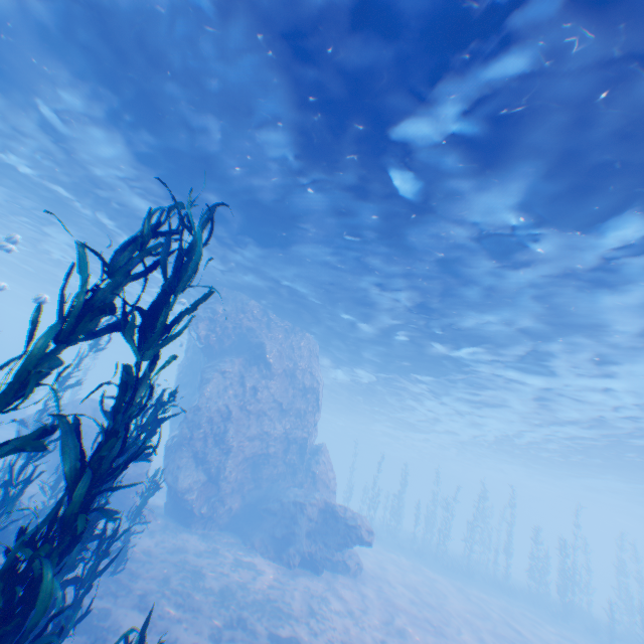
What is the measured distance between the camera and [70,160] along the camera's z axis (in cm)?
1387

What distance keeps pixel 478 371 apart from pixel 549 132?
51.2 feet

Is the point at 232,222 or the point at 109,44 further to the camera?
the point at 232,222

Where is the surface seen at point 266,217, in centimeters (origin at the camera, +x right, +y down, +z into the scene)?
(-228, -424, 1312)

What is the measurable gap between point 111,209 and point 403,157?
15.3m

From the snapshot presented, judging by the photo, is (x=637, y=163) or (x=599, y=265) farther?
(x=599, y=265)

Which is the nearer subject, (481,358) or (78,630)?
(78,630)

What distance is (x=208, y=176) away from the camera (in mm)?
12000

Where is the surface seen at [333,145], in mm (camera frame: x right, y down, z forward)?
(330, -5030, 9172)

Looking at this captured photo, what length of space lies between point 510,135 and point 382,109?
304cm

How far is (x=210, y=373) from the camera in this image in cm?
1847

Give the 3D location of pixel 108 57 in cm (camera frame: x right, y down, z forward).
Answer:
(-596, -736, 898)

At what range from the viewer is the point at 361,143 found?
348 inches

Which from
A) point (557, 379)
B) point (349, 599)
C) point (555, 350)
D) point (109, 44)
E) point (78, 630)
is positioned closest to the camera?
point (78, 630)

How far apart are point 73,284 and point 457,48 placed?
38.5 m

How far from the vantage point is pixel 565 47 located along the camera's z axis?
588cm

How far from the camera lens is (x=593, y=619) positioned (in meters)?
26.1

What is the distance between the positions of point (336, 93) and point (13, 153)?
16.2 meters

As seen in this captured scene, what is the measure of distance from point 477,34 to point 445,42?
58cm

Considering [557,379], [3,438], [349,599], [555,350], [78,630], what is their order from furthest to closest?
[3,438] > [557,379] > [555,350] > [349,599] > [78,630]

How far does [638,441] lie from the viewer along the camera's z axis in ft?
72.1

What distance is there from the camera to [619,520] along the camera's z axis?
61.7 metres

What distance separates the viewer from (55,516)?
142 inches
